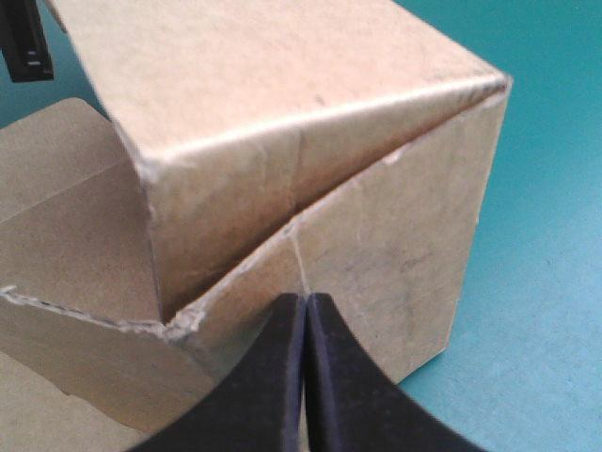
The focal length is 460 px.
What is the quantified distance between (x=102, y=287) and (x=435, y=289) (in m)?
0.21

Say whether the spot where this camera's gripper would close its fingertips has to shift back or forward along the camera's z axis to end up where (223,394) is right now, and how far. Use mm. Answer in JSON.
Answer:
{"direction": "back", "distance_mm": 48}

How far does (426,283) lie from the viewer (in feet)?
0.62

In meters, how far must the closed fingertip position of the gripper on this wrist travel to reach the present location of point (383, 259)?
0.04

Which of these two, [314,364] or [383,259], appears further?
[383,259]

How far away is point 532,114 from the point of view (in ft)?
1.16

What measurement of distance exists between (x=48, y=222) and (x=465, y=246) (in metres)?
0.29

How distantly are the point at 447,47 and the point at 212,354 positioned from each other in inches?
4.21

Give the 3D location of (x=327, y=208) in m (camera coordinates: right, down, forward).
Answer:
(0.007, 0.001, 0.116)

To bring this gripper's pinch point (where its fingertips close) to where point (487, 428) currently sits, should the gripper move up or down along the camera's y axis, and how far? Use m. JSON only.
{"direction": "down", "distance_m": 0.083}

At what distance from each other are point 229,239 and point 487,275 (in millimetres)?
223

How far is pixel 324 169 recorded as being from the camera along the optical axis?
115 millimetres

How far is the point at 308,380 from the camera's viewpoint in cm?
10.2

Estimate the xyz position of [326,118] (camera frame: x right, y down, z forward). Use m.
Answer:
(0.006, -0.020, 0.107)

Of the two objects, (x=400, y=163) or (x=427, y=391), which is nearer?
(x=400, y=163)

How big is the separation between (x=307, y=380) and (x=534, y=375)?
202 mm

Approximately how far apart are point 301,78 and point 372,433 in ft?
0.27

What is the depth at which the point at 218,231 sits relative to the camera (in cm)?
10.8

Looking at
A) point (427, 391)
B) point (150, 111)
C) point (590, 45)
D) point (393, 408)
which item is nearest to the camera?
point (393, 408)

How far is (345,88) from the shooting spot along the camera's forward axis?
0.11m

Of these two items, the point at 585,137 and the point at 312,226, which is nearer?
the point at 312,226

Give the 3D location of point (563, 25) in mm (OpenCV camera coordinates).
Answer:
(227, -153, 404)

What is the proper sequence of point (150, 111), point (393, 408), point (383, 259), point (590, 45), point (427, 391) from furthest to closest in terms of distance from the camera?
1. point (590, 45)
2. point (427, 391)
3. point (383, 259)
4. point (150, 111)
5. point (393, 408)

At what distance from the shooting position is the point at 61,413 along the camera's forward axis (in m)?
0.26

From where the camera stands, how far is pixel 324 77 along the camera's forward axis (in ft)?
0.39

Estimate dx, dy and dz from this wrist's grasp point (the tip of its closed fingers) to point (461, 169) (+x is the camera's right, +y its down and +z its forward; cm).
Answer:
(4.8, -4.3, 2.2)

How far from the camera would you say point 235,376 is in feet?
0.26
